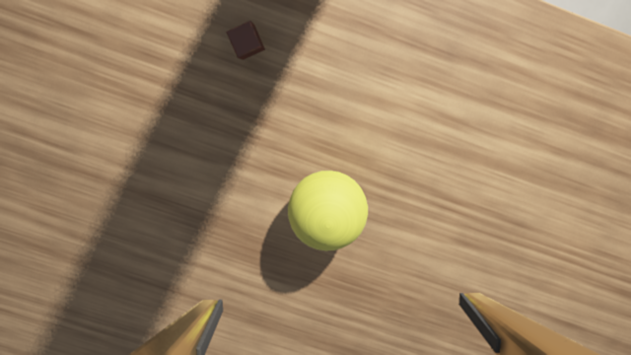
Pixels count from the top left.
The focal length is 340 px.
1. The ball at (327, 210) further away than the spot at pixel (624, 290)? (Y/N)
N
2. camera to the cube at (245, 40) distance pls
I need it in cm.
~24.5 cm
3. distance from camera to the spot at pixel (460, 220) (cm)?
~29.6 cm
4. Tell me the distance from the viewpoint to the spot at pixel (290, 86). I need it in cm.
~27.1 cm
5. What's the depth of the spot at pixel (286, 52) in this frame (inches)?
~10.4 in
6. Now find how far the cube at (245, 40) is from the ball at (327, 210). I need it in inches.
~5.3 in
